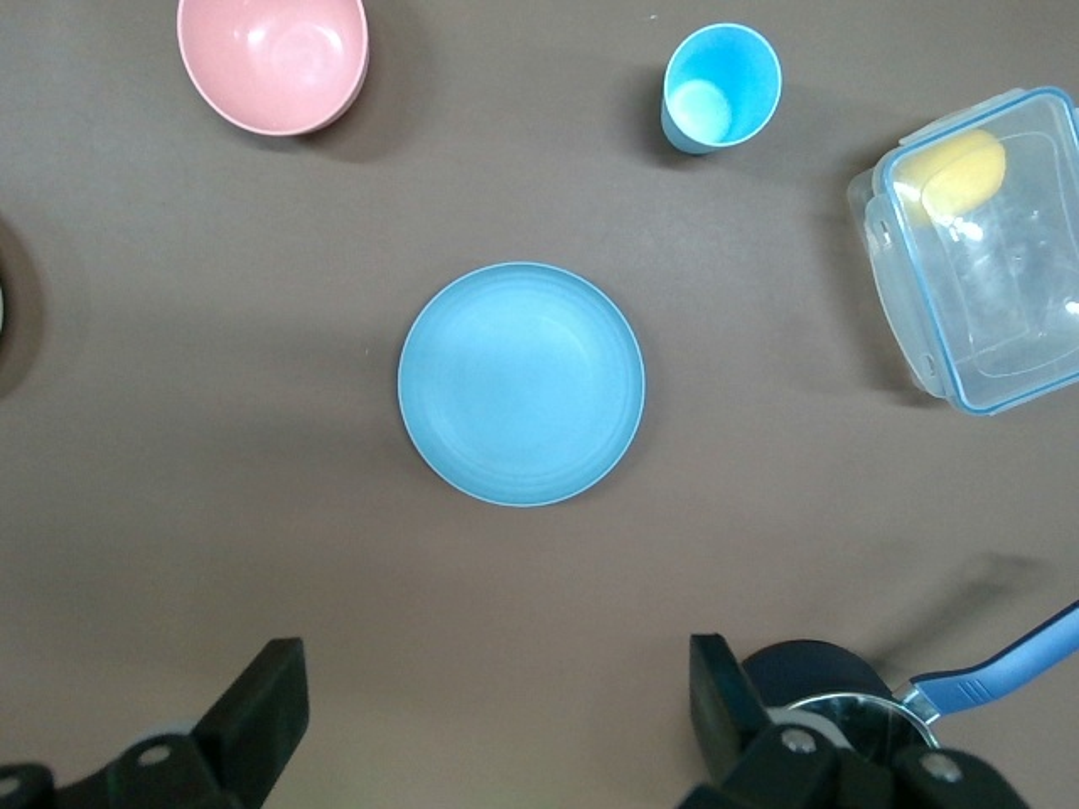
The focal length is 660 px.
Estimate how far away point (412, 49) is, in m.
0.50
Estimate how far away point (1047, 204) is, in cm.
45.3
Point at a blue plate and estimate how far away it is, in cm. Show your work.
Pixel: (521, 383)
Endpoints: (397, 385), (646, 385)
Size in pixels = 646 - 397 = 249 px
Physical size ≈ 20.3 cm
Depth = focal length · physical size / size in pixels = 660 · 20.3 / 249 = 53.8 cm
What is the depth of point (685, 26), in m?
0.49
